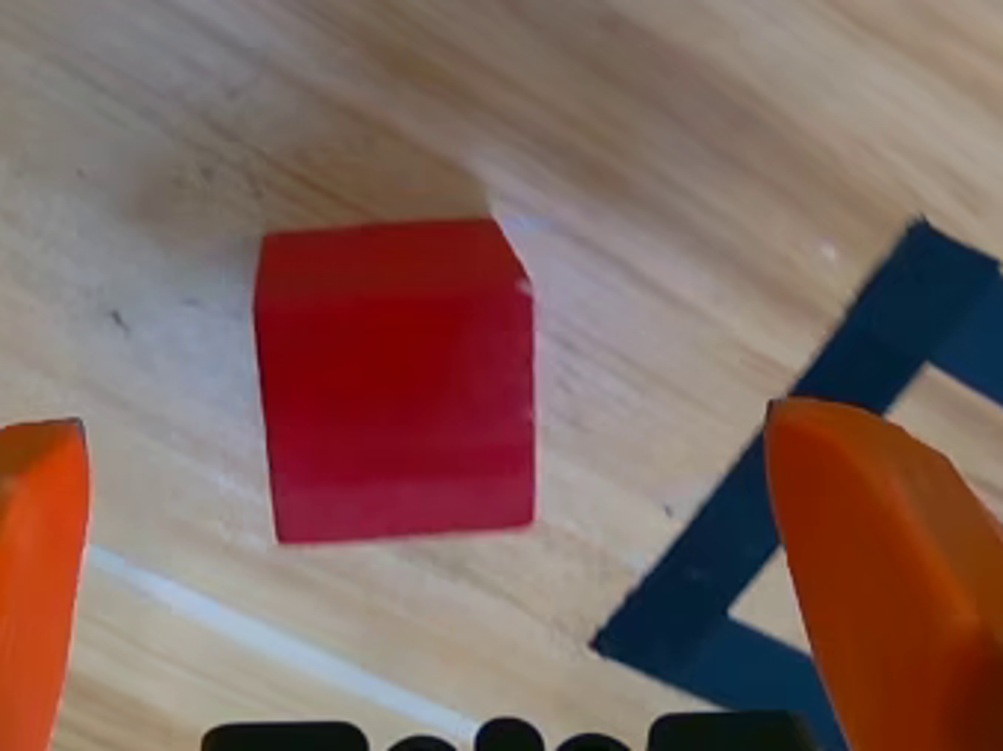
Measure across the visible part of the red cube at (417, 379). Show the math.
True size ≈ 3.9 cm
Endpoints: (261, 390), (533, 371)
Size in the image = √((533 - 261)² + (390 - 371)²) = 273 px
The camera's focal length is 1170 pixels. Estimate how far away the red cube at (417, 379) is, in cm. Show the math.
Distance from the camera = focal length × true size / size in the image = 1170 × 3.9 / 273 = 16.7 cm
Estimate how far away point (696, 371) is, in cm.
21.5
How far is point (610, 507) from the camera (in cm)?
22.5
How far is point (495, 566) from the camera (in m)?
0.229
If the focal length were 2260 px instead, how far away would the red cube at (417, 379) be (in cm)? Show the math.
Distance from the camera = focal length × true size / size in the image = 2260 × 3.9 / 273 = 32.3 cm
